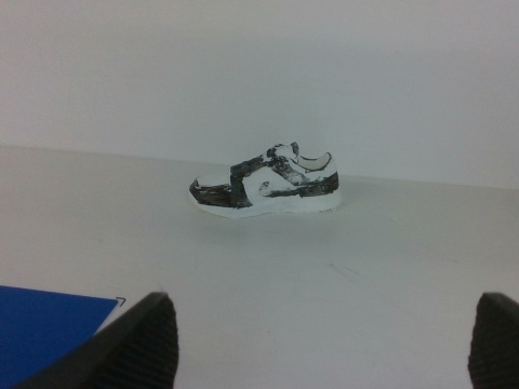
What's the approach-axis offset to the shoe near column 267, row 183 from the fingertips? 15.6 inches
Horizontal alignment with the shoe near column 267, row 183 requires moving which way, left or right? left
